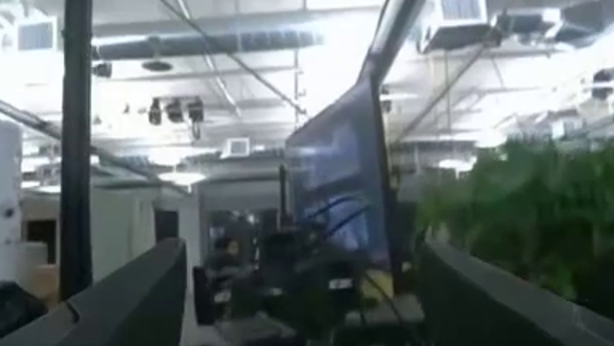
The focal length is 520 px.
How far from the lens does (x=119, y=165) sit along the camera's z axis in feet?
17.421

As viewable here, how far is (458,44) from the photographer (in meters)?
4.818

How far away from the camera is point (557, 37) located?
5080mm

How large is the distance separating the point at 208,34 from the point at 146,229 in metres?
2.040

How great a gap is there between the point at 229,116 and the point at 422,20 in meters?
2.190

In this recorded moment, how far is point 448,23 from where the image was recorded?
14.772 ft

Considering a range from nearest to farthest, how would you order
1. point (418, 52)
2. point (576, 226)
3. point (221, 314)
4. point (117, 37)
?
1. point (576, 226)
2. point (221, 314)
3. point (117, 37)
4. point (418, 52)

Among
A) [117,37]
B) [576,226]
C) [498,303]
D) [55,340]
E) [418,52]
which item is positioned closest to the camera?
[55,340]

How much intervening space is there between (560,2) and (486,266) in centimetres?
559.5

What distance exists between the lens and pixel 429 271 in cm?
10.4

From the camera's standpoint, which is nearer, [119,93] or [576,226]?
[576,226]

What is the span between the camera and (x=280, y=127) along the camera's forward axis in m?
5.644

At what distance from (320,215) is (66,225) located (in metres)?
0.748

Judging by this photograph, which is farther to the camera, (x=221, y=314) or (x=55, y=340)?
(x=221, y=314)

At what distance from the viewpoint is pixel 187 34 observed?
15.156 feet

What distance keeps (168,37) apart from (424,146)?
2.633 m

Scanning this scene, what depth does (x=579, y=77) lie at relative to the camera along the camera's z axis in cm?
519.8

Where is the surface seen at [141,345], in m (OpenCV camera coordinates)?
(-0.024, 0.025, 0.074)

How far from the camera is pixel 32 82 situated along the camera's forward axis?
4568 mm

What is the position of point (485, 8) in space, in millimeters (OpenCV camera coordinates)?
(1544, -1434, 4703)

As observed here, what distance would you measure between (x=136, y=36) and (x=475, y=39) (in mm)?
3040

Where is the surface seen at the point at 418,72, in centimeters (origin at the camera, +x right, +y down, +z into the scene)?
(104.6, -95.5, 509.4)
